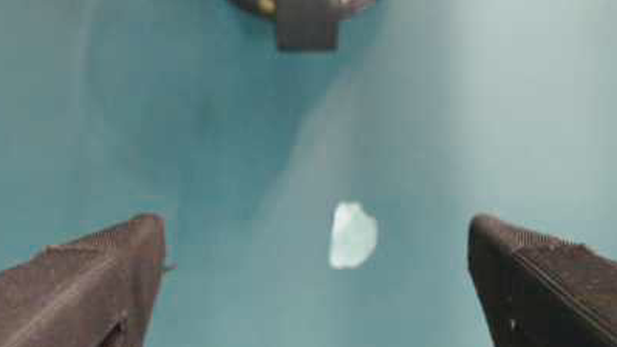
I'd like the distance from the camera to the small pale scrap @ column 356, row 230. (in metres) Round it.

Maybe 0.27 metres.

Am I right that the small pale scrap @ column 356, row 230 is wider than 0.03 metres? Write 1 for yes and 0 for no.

0

